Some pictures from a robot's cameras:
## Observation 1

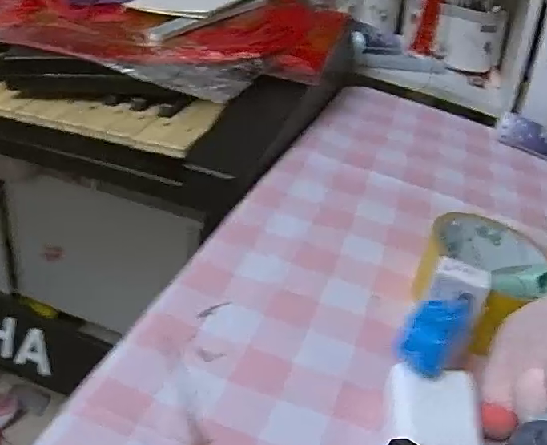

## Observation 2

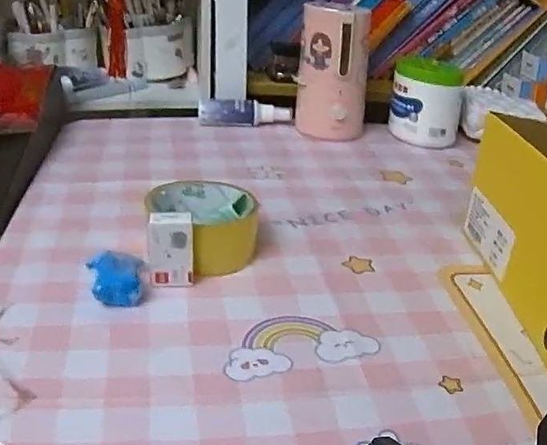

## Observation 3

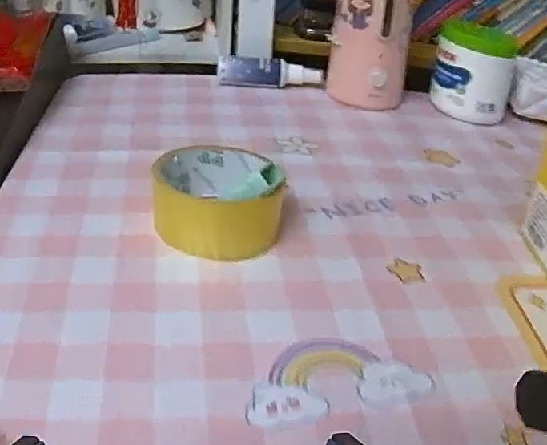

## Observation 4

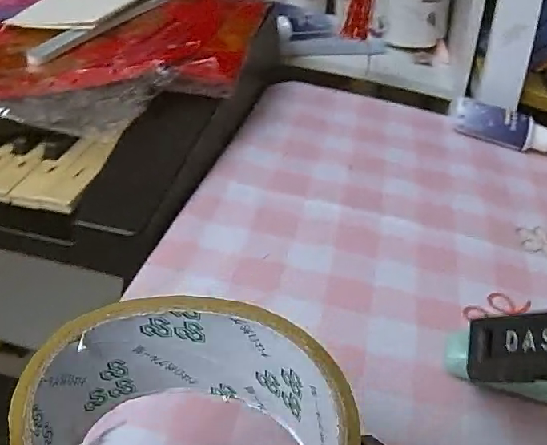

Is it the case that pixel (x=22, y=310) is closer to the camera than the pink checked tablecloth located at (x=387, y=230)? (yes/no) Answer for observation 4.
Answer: no
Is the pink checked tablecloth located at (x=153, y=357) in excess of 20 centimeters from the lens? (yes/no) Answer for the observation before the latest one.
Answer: yes
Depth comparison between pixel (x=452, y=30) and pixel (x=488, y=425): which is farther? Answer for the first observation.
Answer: The farther one is pixel (x=452, y=30).
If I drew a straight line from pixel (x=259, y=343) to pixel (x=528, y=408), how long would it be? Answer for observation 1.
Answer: Roughly 14.1 centimeters in a straight line.
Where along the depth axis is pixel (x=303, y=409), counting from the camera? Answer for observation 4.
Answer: It's roughly 14.6 centimeters from the lens.
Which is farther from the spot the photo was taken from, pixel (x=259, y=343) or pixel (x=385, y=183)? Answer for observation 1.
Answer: Pixel (x=385, y=183) lies farther out.
